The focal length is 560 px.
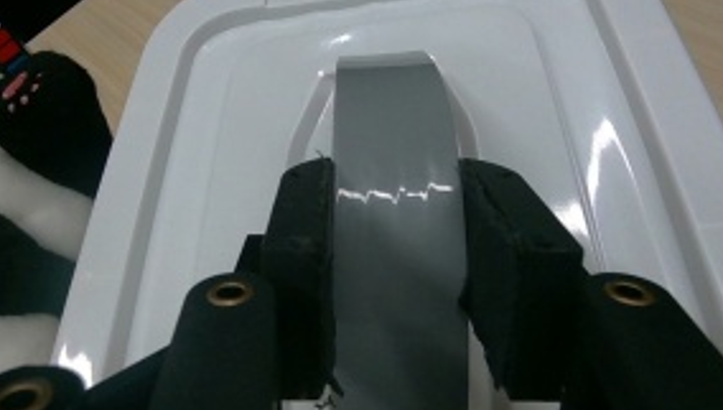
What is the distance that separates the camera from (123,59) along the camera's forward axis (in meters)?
0.394

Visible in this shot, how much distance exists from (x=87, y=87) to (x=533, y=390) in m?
0.224

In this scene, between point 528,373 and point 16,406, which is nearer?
point 16,406

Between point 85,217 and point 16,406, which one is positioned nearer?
point 16,406

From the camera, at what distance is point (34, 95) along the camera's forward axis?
0.719 ft

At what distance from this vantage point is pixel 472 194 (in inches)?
3.69

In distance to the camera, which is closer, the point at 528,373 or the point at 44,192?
the point at 528,373

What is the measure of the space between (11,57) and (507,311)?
1.203 ft

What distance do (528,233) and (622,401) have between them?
2.6 cm

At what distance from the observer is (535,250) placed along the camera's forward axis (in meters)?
0.075

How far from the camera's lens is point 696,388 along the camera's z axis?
5.8 cm

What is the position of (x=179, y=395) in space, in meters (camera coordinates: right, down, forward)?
(-0.018, 0.019, 0.055)

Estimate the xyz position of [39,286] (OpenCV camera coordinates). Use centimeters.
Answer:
(-13.3, 3.4, 22.7)

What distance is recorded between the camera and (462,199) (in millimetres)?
98

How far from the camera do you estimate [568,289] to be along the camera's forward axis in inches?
3.02

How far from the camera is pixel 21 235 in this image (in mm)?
224

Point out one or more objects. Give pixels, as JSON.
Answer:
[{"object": "lid", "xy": [622, 54]}]
